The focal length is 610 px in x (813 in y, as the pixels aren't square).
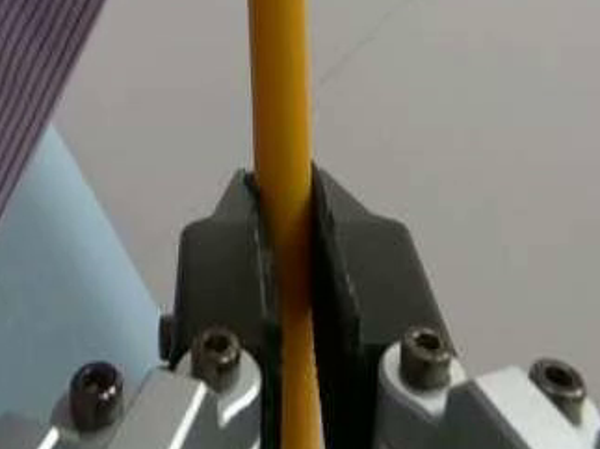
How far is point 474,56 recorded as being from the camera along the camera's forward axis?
0.668 metres

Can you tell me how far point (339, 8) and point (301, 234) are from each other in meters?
0.555

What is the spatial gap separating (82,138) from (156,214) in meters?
0.097

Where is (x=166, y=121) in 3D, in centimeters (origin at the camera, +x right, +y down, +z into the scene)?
(-13.8, -8.0, 60.7)

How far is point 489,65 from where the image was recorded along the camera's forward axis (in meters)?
0.670

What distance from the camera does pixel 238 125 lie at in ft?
2.038

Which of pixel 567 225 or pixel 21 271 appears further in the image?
pixel 567 225

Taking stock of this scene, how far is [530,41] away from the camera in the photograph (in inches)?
26.77

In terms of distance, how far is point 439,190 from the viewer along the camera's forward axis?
0.644 metres

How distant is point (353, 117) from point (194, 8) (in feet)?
0.617

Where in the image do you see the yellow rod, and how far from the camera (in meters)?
[277,86], 0.118 meters

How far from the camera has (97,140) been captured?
0.595 m

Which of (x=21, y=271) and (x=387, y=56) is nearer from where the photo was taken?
(x=21, y=271)

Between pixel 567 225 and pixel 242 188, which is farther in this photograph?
pixel 567 225

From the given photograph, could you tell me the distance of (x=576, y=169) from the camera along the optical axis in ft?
2.199

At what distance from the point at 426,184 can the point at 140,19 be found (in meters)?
0.324

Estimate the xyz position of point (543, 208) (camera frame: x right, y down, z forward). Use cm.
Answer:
(24.9, -1.3, 65.9)

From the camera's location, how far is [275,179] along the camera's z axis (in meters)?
0.121
